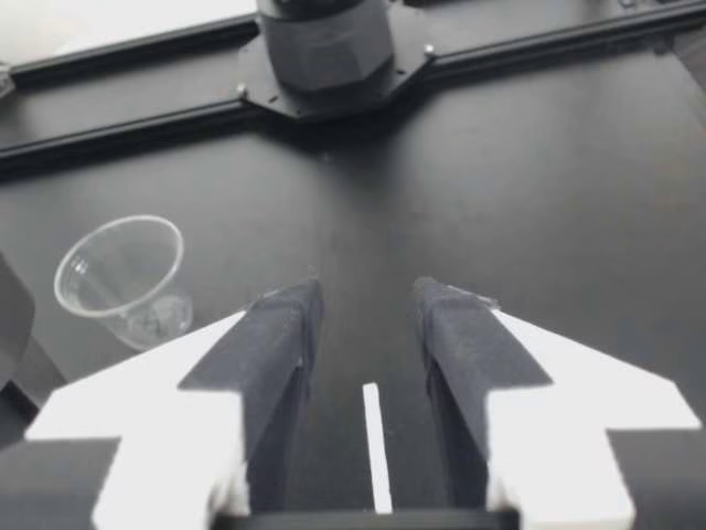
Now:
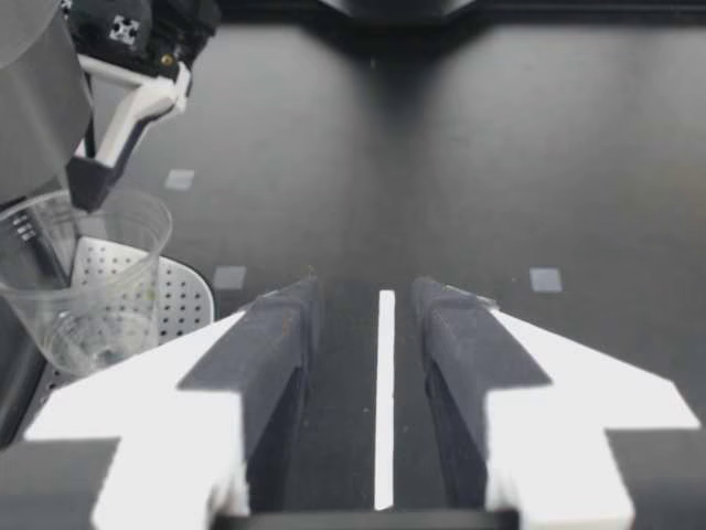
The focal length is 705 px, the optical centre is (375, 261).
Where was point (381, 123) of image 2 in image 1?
[343, 215]
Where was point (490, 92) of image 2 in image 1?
[442, 162]
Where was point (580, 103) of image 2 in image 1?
[529, 155]
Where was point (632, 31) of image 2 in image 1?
[569, 72]
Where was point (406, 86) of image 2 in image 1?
[362, 173]
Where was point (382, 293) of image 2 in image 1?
[367, 386]
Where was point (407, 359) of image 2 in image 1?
[400, 449]
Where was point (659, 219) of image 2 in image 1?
[622, 258]
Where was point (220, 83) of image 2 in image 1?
[187, 206]
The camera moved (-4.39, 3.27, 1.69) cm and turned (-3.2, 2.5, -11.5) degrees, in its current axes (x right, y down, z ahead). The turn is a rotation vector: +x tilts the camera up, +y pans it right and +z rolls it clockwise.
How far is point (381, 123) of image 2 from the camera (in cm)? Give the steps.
In image 1: (343, 215)
Lens distortion: small
Without the rotation = (343, 215) rotated by (3.2, -2.5, 11.5) degrees = (326, 167)
Parallax in x = 326 − 381 = -55 px
Pixels from centre = 326 − 375 = -49 px
Depth = (focal length × move right − pixels from centre × move ahead) ÷ parallax = (705 × (-4.39) − (-49) × 1.69) ÷ (-55) = (-3094.95 − (-82.81)) ÷ (-55) = -3012.14 ÷ (-55) = 54.8 cm
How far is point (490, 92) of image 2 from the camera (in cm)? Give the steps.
In image 1: (442, 162)
Lens distortion: small
Without the rotation = (442, 162) rotated by (3.2, -2.5, 11.5) degrees = (434, 135)
Parallax in x = 434 − 490 = -56 px
Pixels from centre = 434 − 375 = 59 px
Depth = (focal length × move right − pixels from centre × move ahead) ÷ parallax = (705 × (-4.39) − 59 × 1.69) ÷ (-56) = (-3094.95 − 99.71) ÷ (-56) = -3194.66 ÷ (-56) = 57.0 cm
